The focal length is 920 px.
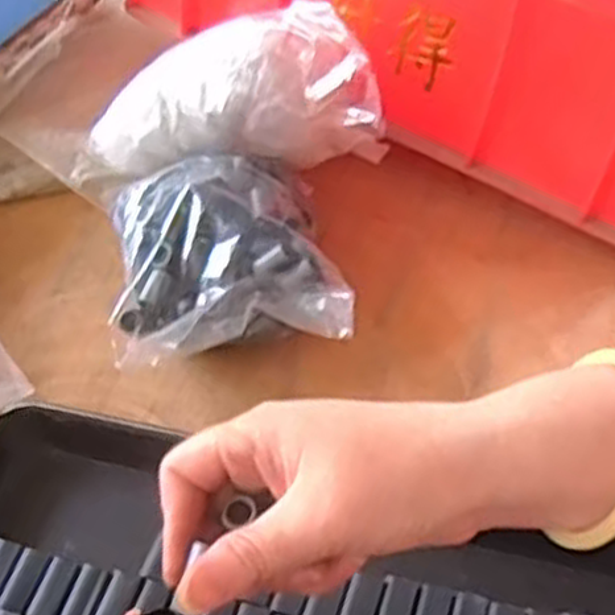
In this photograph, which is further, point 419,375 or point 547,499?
point 419,375

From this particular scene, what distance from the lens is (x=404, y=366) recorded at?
1.642 ft

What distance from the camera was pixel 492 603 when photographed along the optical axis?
15.27 inches

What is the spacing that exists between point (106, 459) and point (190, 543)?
0.138 meters

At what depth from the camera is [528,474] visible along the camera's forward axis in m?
0.306

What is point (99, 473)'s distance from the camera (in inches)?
17.36

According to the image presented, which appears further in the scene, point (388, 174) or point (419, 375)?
point (388, 174)

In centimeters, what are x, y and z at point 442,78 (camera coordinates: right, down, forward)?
(7.3, -12.2, 55.1)

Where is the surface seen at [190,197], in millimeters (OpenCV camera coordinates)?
(-62, -55, 494)

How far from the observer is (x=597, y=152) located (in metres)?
0.526

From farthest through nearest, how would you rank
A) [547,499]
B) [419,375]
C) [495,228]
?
[495,228]
[419,375]
[547,499]

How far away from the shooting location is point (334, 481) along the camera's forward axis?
30.1 centimetres

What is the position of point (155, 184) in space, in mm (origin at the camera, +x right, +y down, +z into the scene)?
(-84, -65, 517)

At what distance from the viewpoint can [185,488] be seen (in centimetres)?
32.6

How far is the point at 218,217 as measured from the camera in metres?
0.494

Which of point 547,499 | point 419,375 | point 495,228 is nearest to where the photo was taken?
point 547,499

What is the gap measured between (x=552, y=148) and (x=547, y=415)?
10.38 inches

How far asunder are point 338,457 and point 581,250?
0.959 ft

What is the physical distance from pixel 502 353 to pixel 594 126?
12.4cm

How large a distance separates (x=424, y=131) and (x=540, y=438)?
0.308 meters

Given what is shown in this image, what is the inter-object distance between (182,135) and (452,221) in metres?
0.163

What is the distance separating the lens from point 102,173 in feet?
1.850
